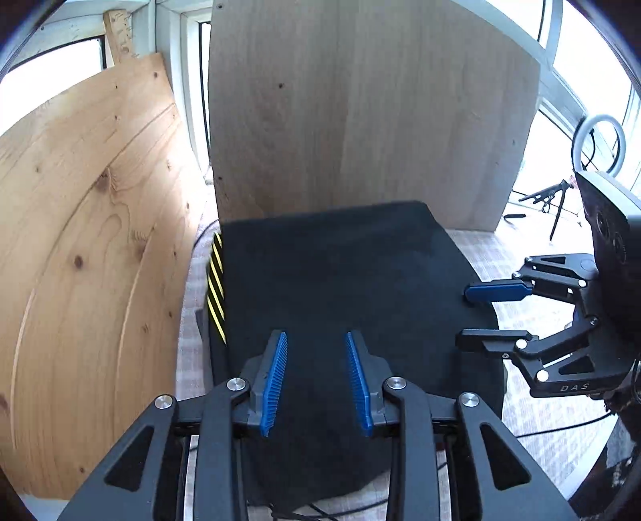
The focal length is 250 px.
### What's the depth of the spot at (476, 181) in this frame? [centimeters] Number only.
36.0

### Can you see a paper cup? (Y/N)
N

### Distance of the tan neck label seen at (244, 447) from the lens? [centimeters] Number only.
No tan neck label visible

